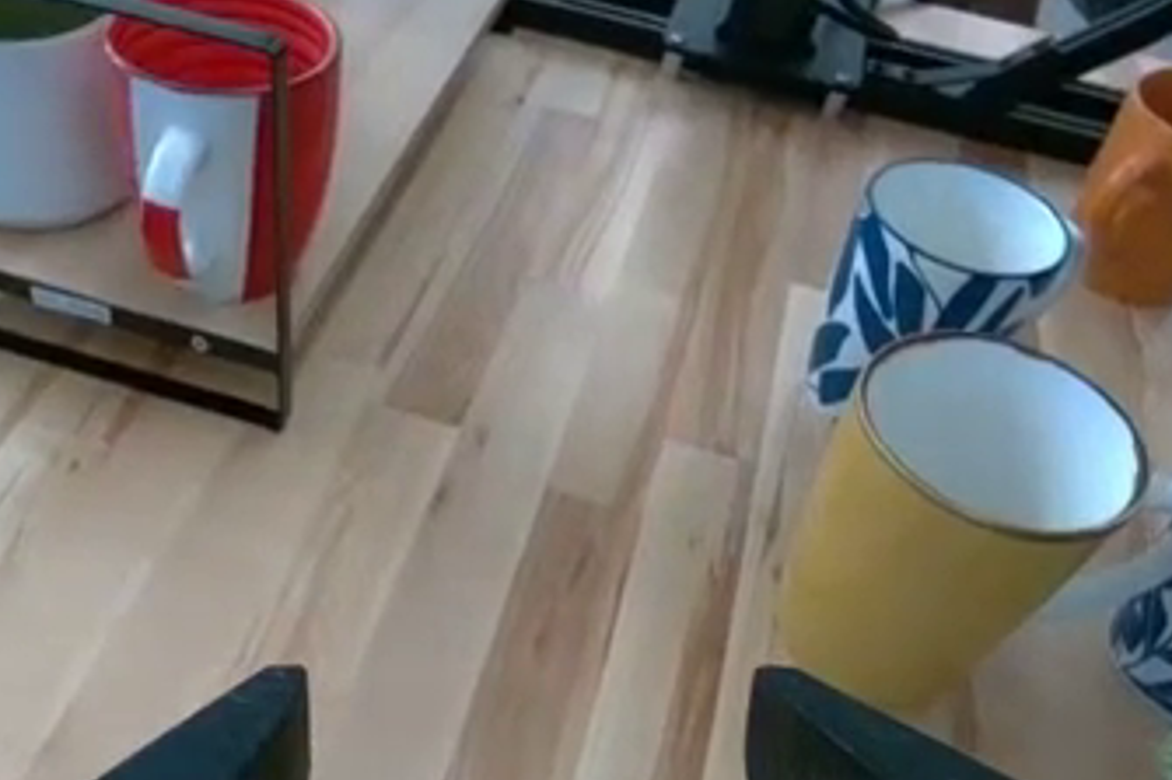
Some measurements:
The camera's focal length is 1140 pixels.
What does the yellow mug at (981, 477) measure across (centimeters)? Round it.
13 centimetres

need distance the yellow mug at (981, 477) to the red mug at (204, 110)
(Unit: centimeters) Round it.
30 centimetres

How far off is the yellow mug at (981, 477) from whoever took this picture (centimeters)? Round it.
39 centimetres

